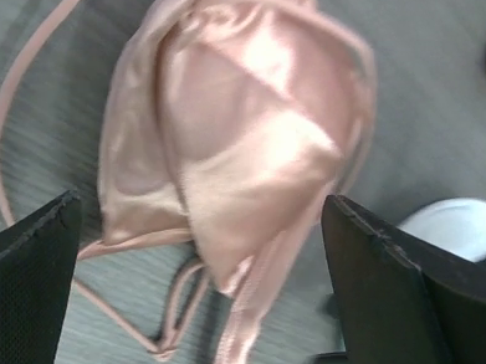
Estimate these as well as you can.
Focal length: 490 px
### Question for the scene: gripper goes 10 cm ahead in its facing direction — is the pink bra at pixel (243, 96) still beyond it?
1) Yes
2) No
2)

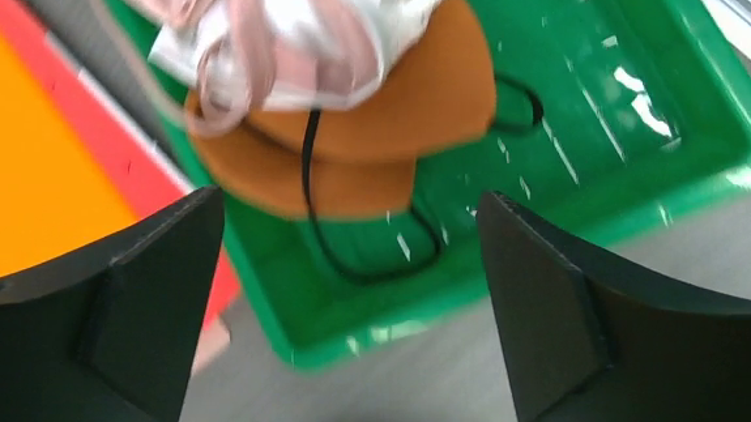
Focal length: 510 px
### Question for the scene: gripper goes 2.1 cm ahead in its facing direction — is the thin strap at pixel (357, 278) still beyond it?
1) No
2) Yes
2)

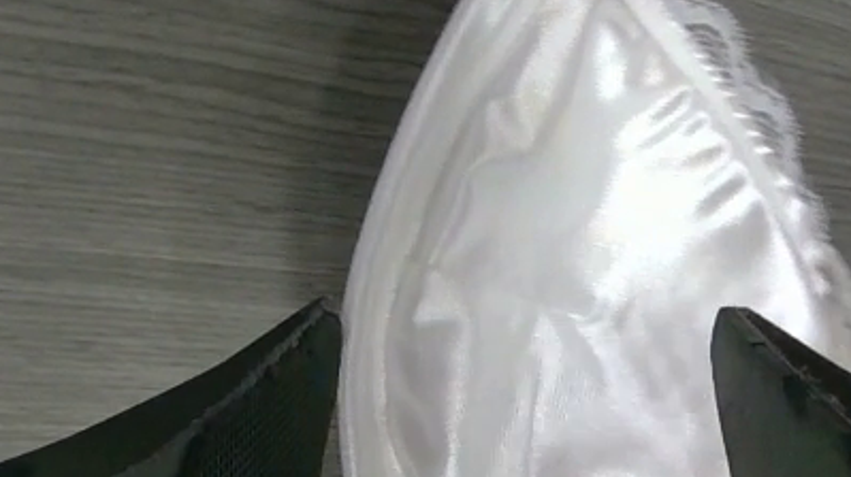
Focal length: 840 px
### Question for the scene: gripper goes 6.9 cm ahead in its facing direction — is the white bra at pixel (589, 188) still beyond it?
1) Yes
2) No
2)

